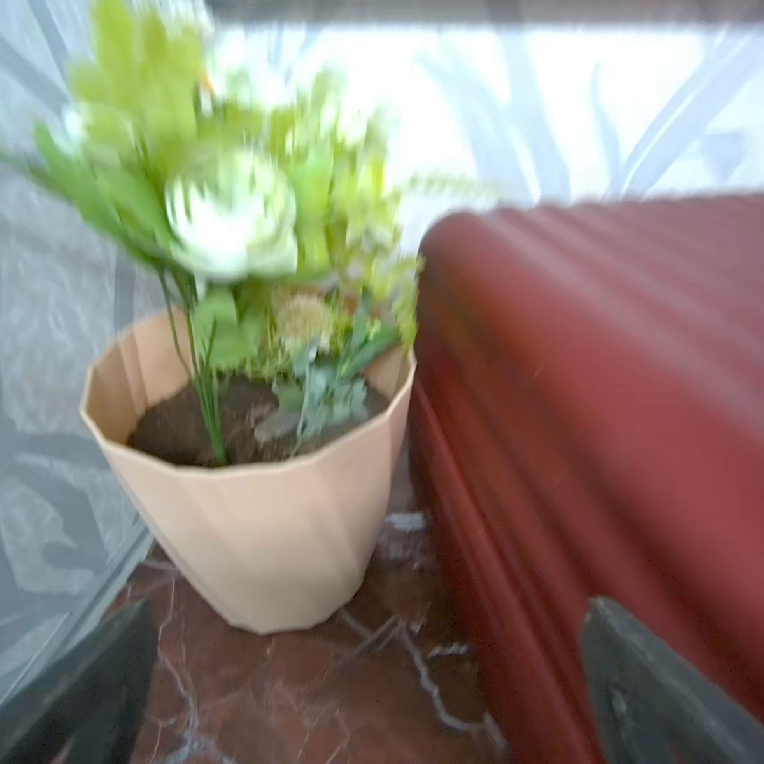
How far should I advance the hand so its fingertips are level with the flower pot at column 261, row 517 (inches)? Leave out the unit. 3.8
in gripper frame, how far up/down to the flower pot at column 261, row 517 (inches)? 2.5 down
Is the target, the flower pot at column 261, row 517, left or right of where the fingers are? left
